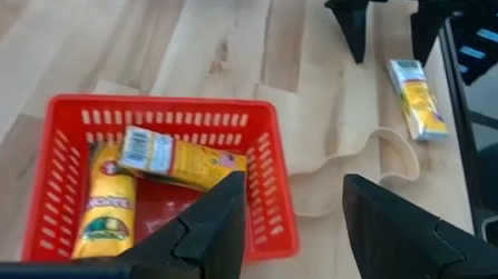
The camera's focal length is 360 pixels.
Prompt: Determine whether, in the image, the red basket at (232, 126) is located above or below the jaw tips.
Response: above

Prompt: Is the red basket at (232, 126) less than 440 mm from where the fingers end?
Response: yes

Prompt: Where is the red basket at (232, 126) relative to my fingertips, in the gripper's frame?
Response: left 33 mm, then down 38 mm, then forward 170 mm

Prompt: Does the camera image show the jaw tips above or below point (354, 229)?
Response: above

